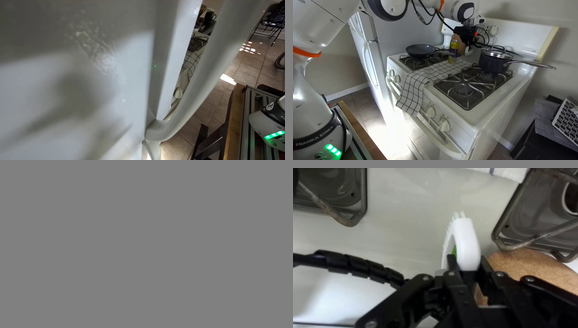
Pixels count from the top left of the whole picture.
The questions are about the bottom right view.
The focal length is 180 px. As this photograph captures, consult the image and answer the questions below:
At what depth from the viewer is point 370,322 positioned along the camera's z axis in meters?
0.082

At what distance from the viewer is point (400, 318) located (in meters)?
0.087

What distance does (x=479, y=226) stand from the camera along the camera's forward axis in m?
0.241

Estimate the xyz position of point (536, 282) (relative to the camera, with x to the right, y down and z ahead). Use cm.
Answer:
(6.7, 2.3, 11.8)

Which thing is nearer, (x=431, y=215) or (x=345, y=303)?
(x=431, y=215)

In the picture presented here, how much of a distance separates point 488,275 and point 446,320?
67 millimetres

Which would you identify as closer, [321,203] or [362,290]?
[321,203]

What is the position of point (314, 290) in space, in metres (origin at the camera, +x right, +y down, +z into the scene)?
(-0.211, 0.075, 0.305)

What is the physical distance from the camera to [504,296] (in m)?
0.105

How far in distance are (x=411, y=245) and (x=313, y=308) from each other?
0.783 feet

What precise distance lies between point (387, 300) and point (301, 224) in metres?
0.202

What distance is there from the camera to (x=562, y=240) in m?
0.265

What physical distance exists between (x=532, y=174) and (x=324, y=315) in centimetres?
41.4

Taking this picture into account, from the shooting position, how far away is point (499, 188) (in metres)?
0.207

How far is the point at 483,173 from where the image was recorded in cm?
19.4

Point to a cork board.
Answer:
(538, 270)

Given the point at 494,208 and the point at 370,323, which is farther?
the point at 494,208

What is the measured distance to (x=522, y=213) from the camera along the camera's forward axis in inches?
9.49
